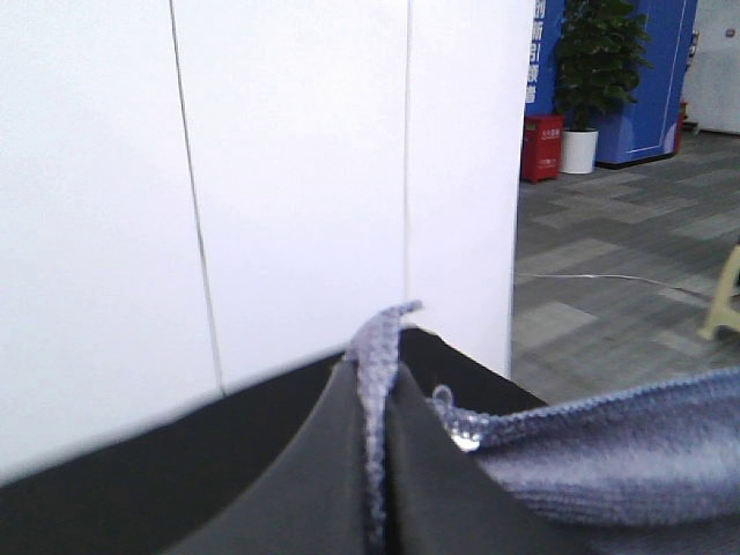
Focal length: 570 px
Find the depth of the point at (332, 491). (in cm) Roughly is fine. Roughly 7 cm
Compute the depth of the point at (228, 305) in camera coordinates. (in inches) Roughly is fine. Roughly 34 in
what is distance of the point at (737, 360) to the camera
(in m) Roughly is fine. Roughly 2.36 m
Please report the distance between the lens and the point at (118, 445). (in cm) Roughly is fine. Roughly 85 cm
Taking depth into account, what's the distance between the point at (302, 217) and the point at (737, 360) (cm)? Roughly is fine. Roughly 224 cm
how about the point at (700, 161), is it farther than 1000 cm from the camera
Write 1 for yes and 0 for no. 0
